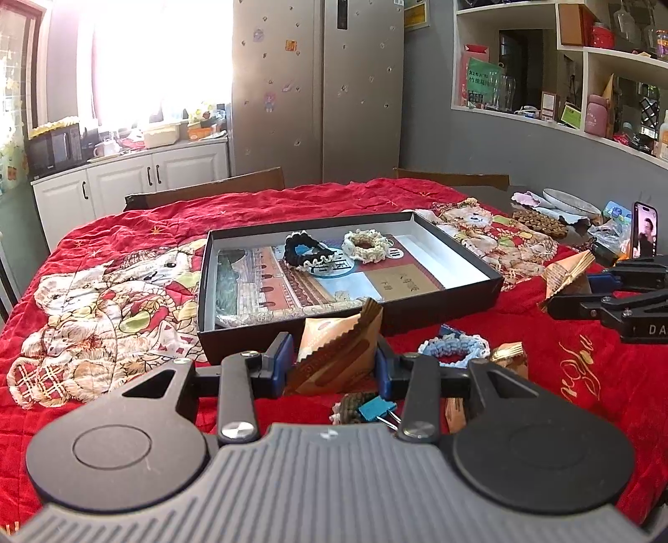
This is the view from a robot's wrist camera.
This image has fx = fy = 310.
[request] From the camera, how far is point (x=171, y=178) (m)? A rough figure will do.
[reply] 1.60 meters
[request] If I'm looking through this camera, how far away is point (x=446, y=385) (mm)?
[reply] 92 millimeters
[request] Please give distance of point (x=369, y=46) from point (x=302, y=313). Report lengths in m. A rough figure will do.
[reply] 1.56 meters
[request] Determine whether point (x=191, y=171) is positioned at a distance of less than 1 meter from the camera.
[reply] no
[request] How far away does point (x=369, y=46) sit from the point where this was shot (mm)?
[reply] 1314 millimeters
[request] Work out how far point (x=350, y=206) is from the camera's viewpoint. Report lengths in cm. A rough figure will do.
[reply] 61 centimeters
